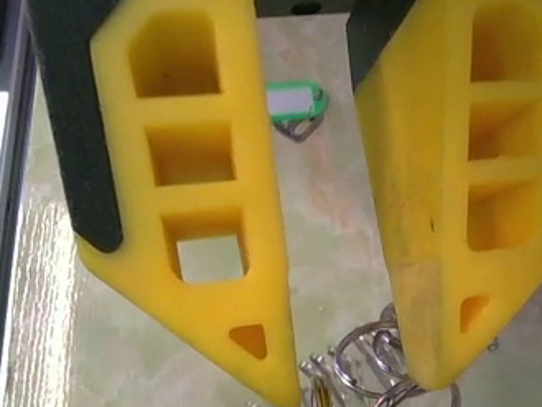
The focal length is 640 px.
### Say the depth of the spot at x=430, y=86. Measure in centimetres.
8.8 centimetres

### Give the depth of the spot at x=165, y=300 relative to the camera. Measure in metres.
0.085 metres

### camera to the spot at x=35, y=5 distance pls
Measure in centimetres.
7.6 centimetres

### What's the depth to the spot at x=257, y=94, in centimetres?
8.1 centimetres

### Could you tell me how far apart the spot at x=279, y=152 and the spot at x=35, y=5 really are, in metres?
0.265 metres

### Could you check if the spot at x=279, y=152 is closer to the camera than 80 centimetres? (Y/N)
Y

